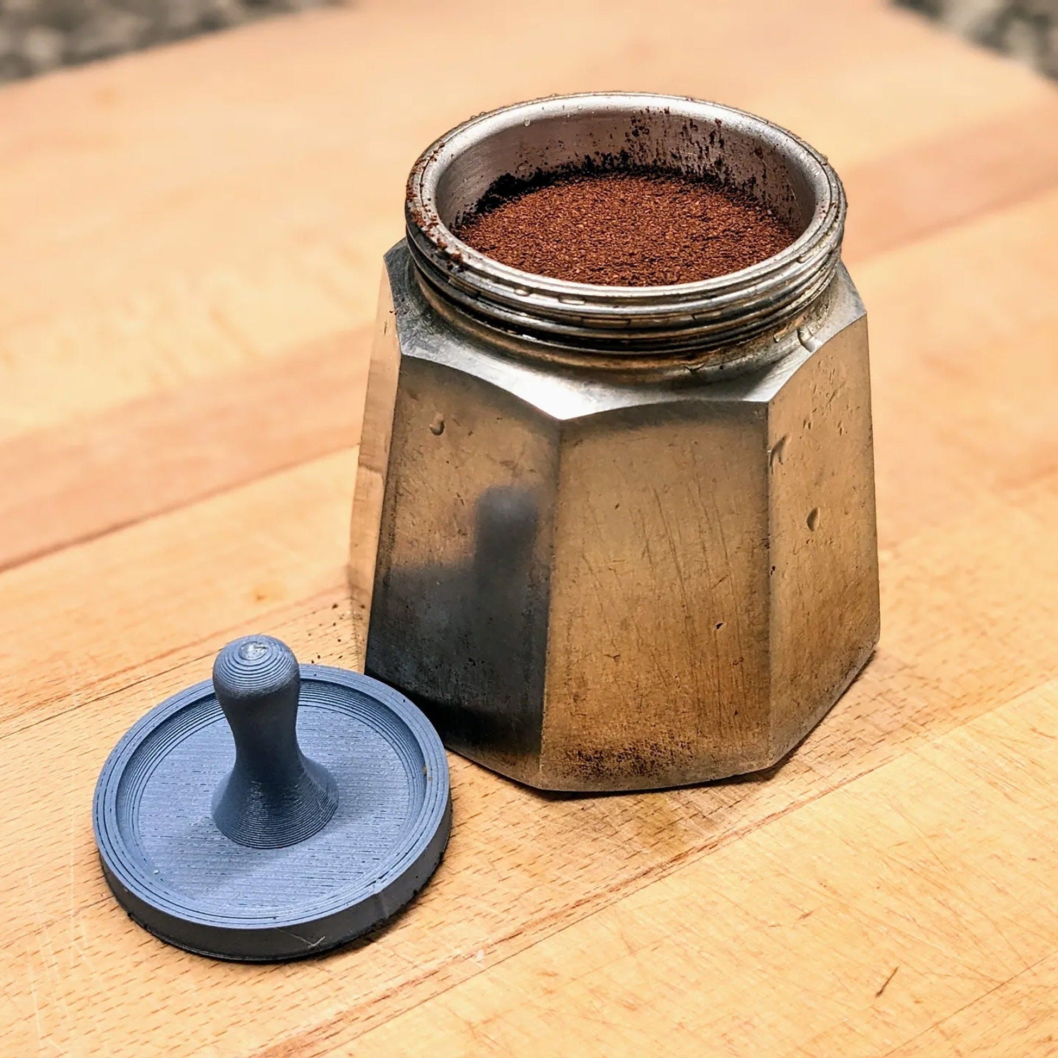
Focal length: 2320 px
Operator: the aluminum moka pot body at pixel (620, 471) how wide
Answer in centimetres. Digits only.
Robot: 8.5
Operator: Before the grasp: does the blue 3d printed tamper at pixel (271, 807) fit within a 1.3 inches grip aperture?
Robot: no
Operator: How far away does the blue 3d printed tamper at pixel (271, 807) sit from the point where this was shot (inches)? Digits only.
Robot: 15.0
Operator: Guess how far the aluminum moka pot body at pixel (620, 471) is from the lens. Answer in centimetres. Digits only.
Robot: 37.2
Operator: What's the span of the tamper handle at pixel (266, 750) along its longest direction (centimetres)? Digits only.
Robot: 3.5
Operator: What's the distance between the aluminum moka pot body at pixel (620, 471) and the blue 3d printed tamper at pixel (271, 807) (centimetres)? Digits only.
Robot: 8.0
